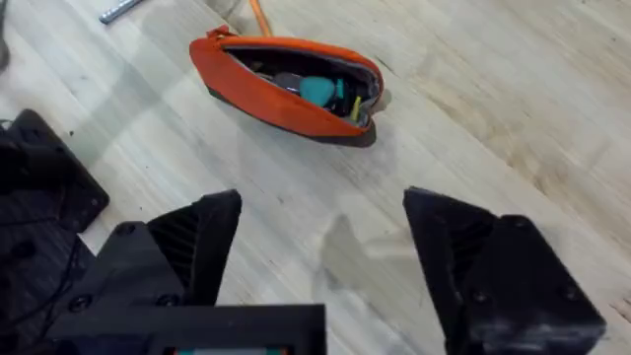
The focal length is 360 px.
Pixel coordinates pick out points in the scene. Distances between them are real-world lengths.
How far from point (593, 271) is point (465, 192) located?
5.85 inches

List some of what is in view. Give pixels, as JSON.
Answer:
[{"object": "bag", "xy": [287, 83]}]

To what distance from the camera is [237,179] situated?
0.466m

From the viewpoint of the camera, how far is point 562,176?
391 mm

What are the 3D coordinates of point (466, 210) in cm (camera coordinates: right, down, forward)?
(6.2, 1.6, 15.3)

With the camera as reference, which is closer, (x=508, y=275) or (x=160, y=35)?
(x=508, y=275)

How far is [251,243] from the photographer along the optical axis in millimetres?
453

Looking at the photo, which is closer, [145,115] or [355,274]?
[355,274]

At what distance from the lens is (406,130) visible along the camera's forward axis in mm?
429

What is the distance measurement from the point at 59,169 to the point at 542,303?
57.3 centimetres

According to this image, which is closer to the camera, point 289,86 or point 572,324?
point 572,324

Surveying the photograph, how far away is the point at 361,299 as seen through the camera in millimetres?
421

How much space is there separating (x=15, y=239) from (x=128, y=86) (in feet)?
4.886

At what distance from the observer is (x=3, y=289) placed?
59.43 inches

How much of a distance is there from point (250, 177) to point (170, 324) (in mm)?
370

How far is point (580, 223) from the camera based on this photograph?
38.3 centimetres

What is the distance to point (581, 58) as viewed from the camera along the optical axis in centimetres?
39.8

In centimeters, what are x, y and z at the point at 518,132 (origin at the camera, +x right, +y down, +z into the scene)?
(22.2, -4.4, 40.4)
